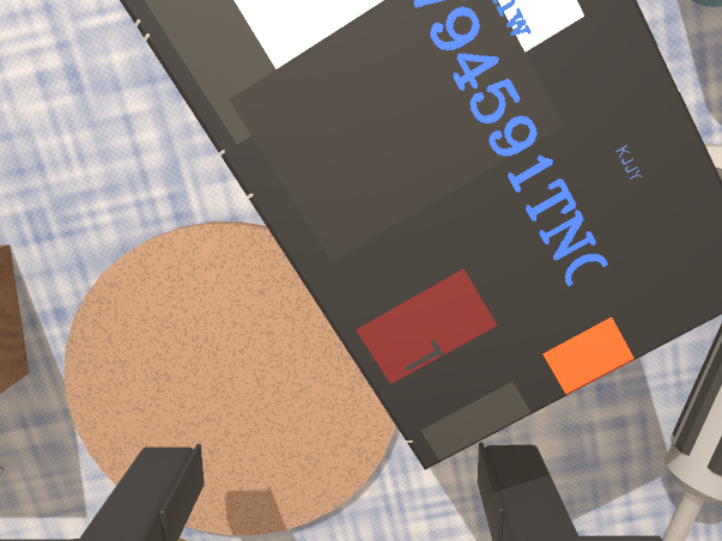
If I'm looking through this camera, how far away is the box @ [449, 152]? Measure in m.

Around 0.08 m

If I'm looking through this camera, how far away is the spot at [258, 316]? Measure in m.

Around 0.17 m

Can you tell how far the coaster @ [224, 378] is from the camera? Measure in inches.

Around 7 in

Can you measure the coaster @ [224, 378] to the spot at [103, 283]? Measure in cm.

Around 4 cm

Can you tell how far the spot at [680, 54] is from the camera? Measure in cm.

Around 15 cm

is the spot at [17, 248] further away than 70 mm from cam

Yes

